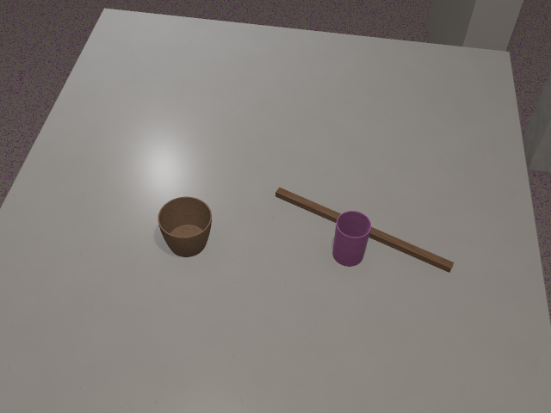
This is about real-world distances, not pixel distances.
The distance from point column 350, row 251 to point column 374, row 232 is 76 millimeters.
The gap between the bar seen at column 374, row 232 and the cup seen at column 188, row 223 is 127 millimeters.
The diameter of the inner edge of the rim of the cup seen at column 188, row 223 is 72 millimeters.
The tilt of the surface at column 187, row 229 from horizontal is 1 degree.
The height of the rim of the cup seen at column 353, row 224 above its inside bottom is 66 millimeters.
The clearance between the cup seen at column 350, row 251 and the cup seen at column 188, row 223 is 176 millimeters.
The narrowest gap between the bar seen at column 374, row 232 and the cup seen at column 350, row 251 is 21 millimeters.
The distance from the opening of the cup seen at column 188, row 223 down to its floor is 52 millimeters.
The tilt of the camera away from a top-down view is 41 degrees.
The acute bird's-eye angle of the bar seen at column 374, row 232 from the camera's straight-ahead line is 64 degrees.
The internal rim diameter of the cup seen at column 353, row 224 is 46 millimeters.
